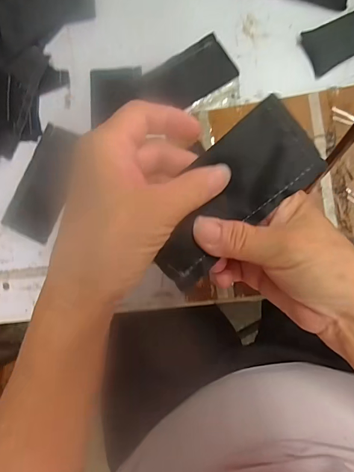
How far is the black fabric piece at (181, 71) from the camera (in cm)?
35.5
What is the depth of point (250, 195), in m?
0.20
